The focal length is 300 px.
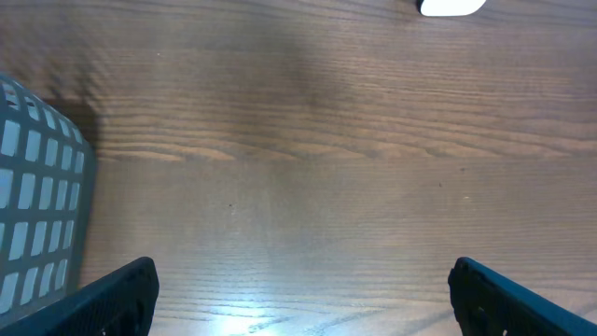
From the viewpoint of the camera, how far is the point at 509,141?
1.328 ft

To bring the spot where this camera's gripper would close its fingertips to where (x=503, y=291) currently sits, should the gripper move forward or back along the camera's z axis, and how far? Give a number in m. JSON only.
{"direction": "back", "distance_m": 0.024}

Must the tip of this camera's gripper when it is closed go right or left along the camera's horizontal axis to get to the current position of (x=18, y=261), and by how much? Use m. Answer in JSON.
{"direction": "left", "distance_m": 0.207}

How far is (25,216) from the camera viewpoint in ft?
0.740

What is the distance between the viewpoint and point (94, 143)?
14.12 inches

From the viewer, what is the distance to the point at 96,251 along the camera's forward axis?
1.113 ft

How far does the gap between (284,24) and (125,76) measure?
214mm

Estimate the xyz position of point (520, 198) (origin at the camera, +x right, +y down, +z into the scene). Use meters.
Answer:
(0.286, 0.038, 0.392)

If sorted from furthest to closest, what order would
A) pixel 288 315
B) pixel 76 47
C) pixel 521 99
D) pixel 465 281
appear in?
pixel 521 99, pixel 76 47, pixel 288 315, pixel 465 281

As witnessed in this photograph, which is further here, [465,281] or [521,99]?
[521,99]

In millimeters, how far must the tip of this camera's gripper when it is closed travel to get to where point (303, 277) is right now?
275

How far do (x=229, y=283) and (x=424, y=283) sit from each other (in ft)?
0.765

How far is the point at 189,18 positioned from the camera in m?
0.395

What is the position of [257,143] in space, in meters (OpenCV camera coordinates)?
(-0.054, -0.032, 0.375)

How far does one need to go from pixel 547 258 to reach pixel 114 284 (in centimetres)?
48.1

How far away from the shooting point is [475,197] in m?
0.387

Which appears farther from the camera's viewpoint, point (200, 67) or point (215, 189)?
point (200, 67)

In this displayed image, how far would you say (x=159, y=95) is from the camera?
0.375 m

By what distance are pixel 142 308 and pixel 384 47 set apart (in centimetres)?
41.7

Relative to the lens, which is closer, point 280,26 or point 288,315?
point 288,315

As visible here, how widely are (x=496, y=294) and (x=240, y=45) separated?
1.300ft

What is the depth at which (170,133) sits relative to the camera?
36.8 cm

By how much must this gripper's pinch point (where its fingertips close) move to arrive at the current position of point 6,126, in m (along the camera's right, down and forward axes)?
(-0.196, -0.062, 0.105)

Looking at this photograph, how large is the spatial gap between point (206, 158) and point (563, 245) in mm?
468

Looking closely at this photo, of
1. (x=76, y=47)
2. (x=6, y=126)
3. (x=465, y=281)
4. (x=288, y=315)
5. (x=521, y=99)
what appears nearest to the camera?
(x=465, y=281)

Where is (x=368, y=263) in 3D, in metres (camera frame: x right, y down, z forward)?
(0.081, 0.113, 0.363)

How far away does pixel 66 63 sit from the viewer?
14.63 inches
